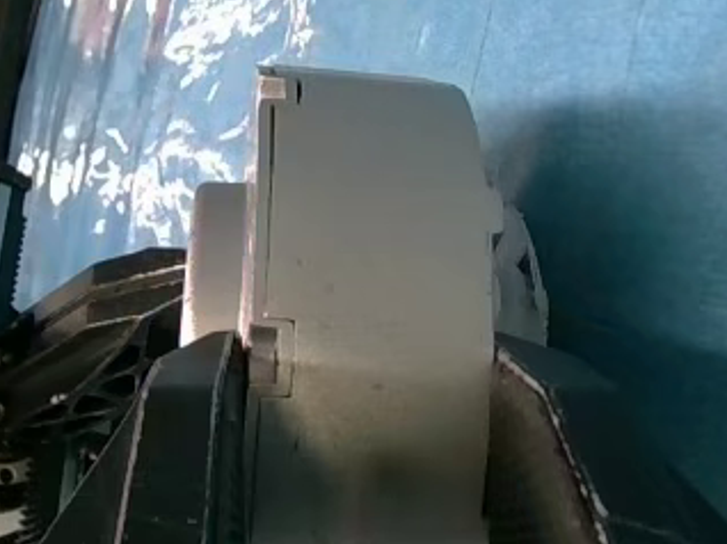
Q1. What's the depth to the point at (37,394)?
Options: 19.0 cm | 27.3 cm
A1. 19.0 cm

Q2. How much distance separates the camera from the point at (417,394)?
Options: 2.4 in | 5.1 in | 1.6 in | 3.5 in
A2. 3.5 in

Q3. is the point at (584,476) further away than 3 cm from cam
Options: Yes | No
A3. Yes

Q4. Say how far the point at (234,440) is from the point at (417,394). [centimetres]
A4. 2.0 cm

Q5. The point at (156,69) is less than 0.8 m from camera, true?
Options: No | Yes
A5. Yes

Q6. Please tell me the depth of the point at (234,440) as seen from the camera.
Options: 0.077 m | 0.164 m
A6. 0.077 m

